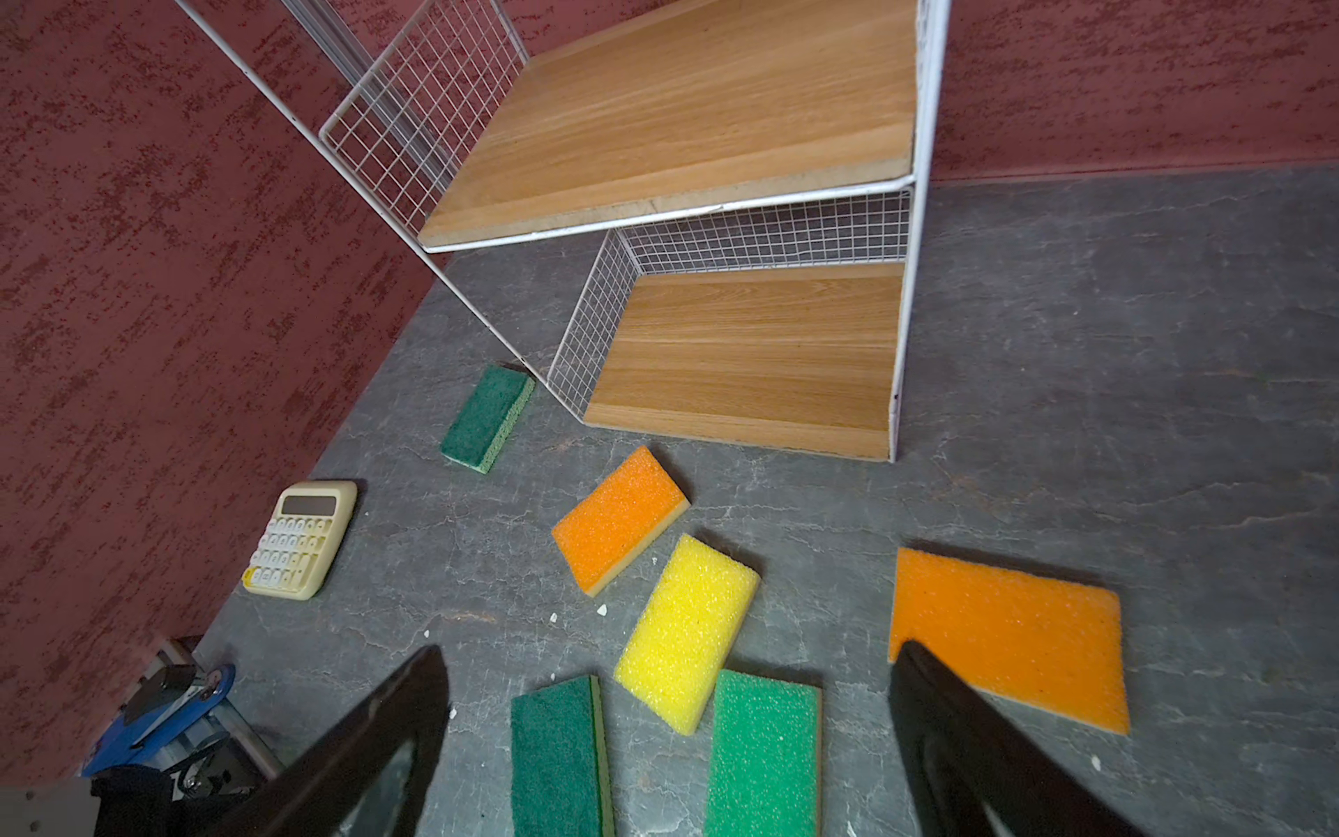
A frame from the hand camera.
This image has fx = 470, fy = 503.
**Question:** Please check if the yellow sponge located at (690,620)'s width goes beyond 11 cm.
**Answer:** no

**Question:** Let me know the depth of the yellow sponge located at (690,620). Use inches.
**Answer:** The camera is 13.8 in from the yellow sponge located at (690,620).

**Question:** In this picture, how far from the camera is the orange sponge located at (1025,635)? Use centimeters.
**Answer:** Its depth is about 27.9 cm.

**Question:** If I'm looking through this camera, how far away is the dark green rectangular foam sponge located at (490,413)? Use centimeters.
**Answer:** 54.1 cm.

